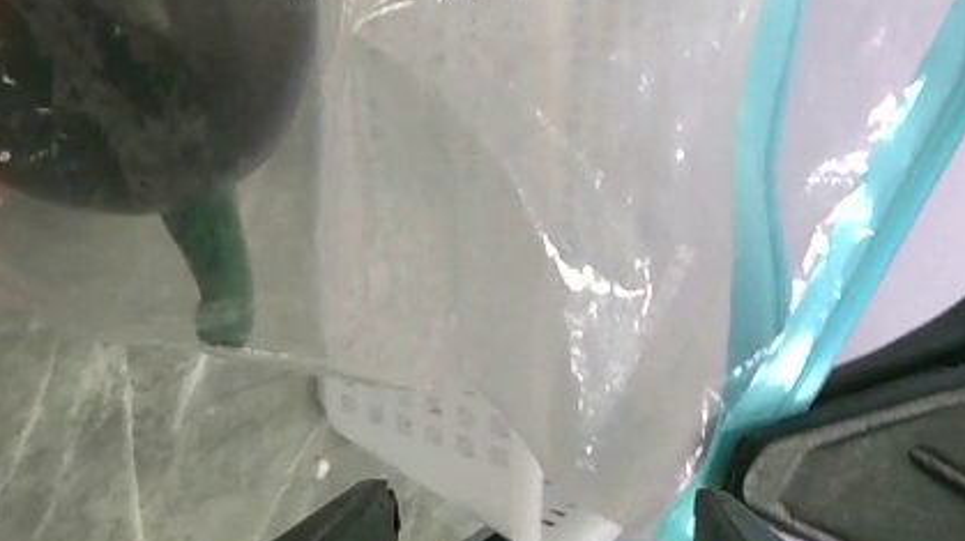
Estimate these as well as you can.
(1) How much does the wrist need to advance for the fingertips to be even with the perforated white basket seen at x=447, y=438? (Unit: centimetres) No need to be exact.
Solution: 9
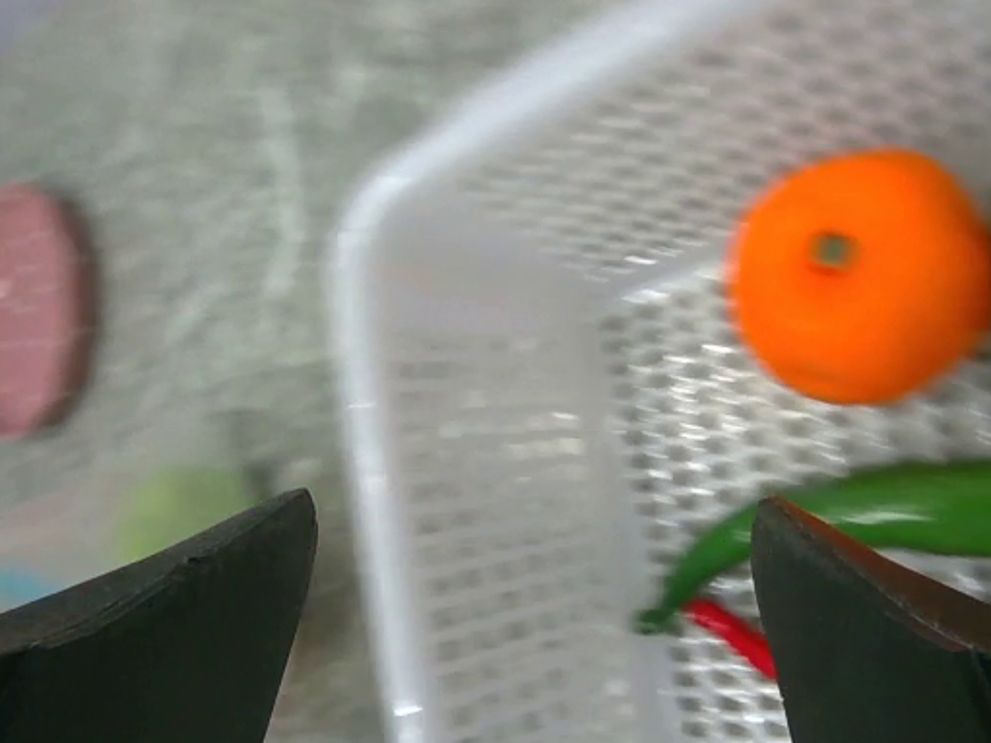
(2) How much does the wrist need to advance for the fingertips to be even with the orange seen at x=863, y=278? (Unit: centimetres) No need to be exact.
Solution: 8
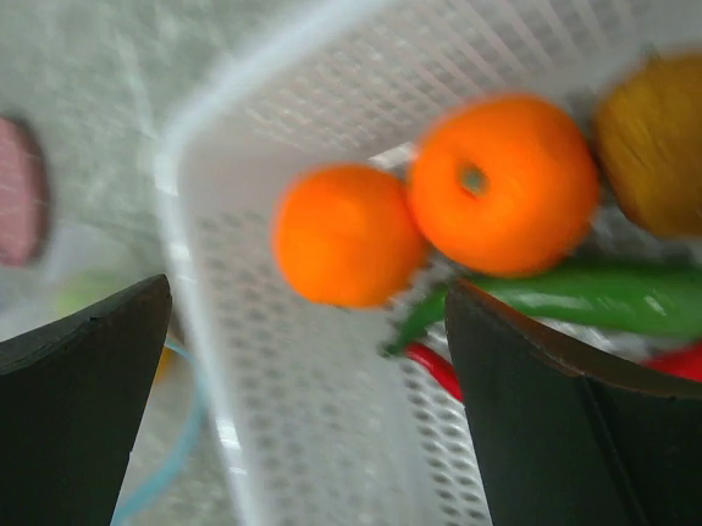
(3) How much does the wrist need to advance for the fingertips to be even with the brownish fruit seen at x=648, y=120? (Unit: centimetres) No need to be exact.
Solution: 5
